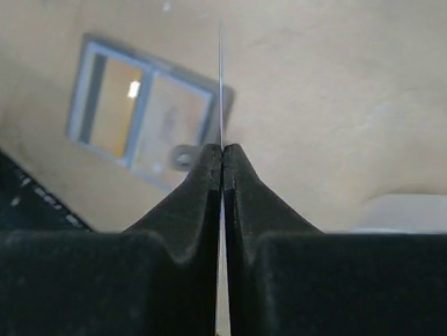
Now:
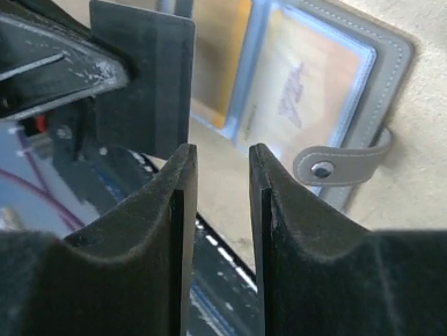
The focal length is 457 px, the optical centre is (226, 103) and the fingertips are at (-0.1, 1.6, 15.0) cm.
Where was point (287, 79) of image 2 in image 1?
[165, 117]
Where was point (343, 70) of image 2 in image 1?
[196, 107]
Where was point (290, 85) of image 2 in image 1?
[166, 120]
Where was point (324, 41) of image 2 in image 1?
[185, 91]
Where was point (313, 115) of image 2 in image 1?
[180, 136]
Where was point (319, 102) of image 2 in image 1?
[183, 128]
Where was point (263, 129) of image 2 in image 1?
[149, 151]
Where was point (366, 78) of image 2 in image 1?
[208, 110]
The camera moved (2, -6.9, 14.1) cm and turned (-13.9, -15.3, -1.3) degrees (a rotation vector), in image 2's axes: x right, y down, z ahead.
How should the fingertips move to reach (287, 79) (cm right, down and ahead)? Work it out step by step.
Same point in image 1: (165, 117)
Lens distortion: small
Without the rotation = (165, 117) rotated by (13.9, 15.3, 1.3) degrees = (289, 4)
Disparity in y = 4 − 79 = -75 px
Pixels from centre = 4 − 103 = -99 px
Depth = (focal length × move down − pixels from centre × move ahead) ÷ disparity = (457 × (-6.9) − (-99) × 14.1) ÷ (-75) = (-3153.3 − (-1395.9)) ÷ (-75) = -1757.4 ÷ (-75) = 23.4 cm
Right of the camera = (x − centre x) × depth ÷ focal length = (287 − 226) × 23.4 ÷ 457 = 3.1 cm
Down from the camera = (y − centre y) × depth ÷ focal length = (79 − 103) × 23.4 ÷ 457 = -1.2 cm
Offset = (right, down, depth) − fingertips = (3.1, -1.2, 23.4) − (-0.1, 1.6, 15.0) = (3.2, -2.8, 8.4) cm
Is that point where the fingertips would close? no
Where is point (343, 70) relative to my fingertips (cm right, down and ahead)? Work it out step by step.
Same point in image 1: (196, 107)
Lens distortion: small
Without the rotation = (196, 107) rotated by (13.9, 15.3, 1.3) degrees = (322, -7)
Disparity in y = -7 − 70 = -77 px
Pixels from centre = -7 − 103 = -110 px
Depth = (focal length × move down − pixels from centre × move ahead) ÷ disparity = (457 × (-6.9) − (-110) × 14.1) ÷ (-77) = (-3153.3 − (-1551)) ÷ (-77) = -1602.3 ÷ (-77) = 20.8 cm
Right of the camera = (x − centre x) × depth ÷ focal length = (343 − 226) × 20.8 ÷ 457 = 5.3 cm
Down from the camera = (y − centre y) × depth ÷ focal length = (70 − 103) × 20.8 ÷ 457 = -1.5 cm
Offset = (right, down, depth) − fingertips = (5.3, -1.5, 20.8) − (-0.1, 1.6, 15.0) = (5.4, -3.1, 5.8) cm
Is that point where the fingertips would close? no
